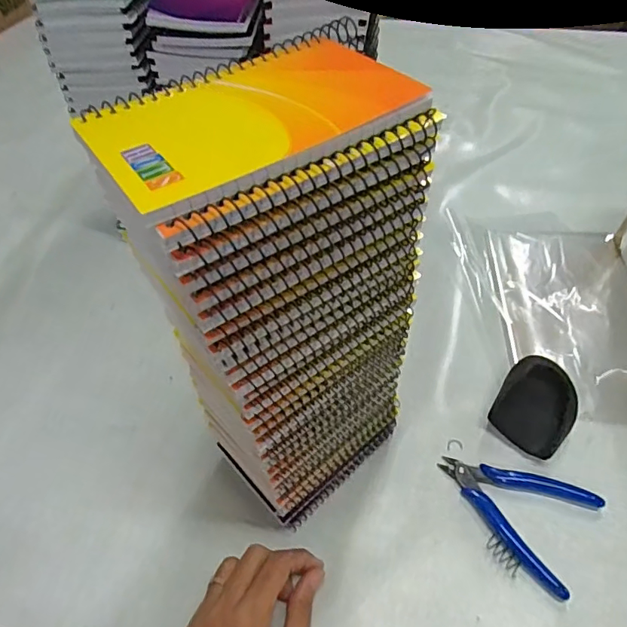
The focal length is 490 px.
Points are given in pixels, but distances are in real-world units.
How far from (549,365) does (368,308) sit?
25.5cm

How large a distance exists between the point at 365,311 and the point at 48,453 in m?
0.344

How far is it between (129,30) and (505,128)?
0.613 metres

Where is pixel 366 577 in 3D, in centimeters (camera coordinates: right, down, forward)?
(4.0, 19.9, 36.8)

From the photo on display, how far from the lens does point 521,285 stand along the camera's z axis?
56.1 centimetres

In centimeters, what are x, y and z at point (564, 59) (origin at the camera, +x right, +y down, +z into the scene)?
(51.2, -51.8, 99.5)

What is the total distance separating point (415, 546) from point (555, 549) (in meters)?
0.107

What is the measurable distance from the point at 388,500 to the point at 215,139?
1.063 ft

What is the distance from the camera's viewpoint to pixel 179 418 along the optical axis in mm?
460

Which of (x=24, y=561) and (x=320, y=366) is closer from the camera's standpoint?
(x=320, y=366)

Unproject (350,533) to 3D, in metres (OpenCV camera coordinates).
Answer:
(0.030, 0.176, 0.391)

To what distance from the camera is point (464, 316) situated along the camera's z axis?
0.541m

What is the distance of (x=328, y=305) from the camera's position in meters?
0.250

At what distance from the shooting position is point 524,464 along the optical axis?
16.57 inches

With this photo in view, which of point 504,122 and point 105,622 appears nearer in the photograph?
point 105,622

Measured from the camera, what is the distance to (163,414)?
0.466 meters

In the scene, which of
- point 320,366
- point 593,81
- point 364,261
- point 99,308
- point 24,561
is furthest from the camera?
point 593,81

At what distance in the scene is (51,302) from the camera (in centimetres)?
56.4

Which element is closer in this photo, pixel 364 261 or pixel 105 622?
pixel 364 261

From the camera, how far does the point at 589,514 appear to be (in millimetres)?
393

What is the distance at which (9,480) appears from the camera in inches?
16.90

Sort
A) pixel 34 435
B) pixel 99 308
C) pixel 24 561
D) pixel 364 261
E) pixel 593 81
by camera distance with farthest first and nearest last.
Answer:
pixel 593 81
pixel 99 308
pixel 34 435
pixel 24 561
pixel 364 261

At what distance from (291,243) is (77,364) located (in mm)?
398
